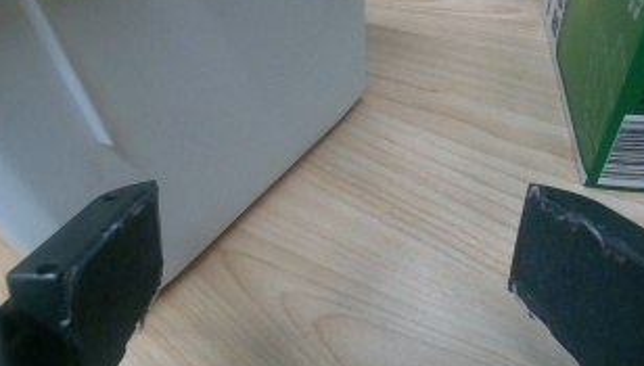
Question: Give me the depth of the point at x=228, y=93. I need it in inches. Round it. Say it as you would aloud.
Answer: Six inches

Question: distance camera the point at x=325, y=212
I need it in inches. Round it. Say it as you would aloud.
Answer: Seven inches

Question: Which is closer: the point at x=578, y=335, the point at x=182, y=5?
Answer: The point at x=578, y=335

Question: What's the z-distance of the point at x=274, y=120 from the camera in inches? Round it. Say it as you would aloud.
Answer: Seven inches

